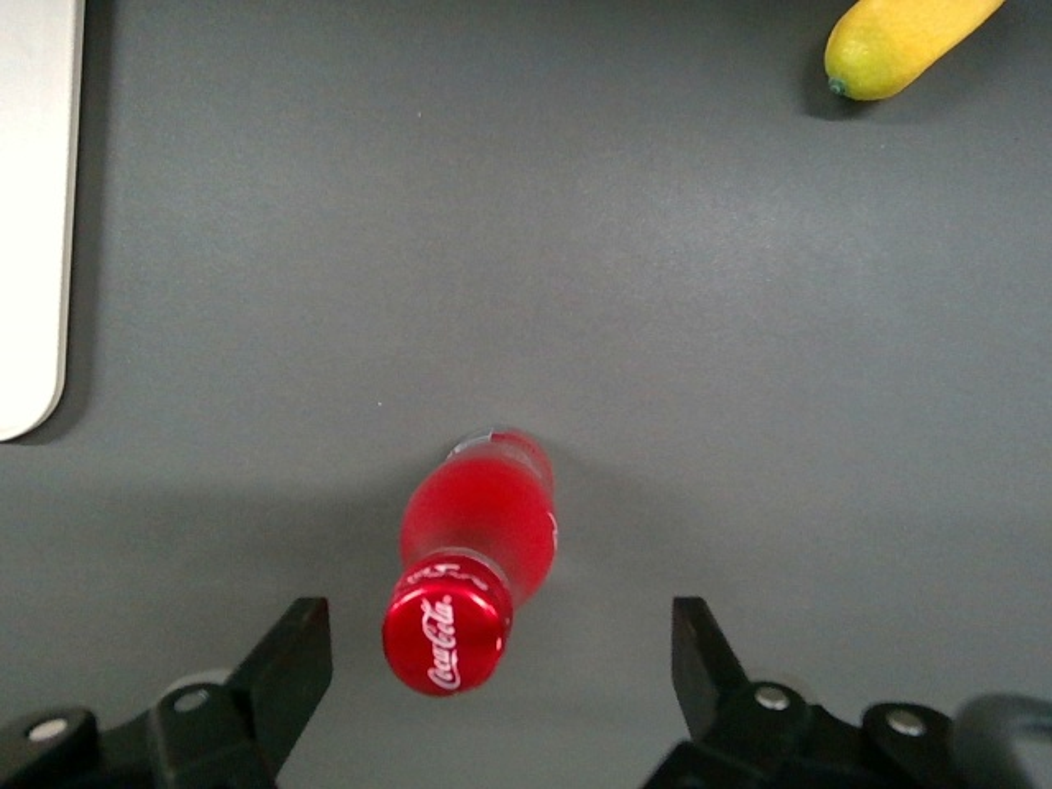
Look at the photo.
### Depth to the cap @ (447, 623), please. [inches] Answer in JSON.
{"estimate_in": 5.0}

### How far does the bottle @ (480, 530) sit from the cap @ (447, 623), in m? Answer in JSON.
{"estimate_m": 0.037}

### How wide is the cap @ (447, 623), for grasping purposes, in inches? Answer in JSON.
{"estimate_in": 1.0}

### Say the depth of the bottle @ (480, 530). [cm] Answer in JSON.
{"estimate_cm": 16.2}

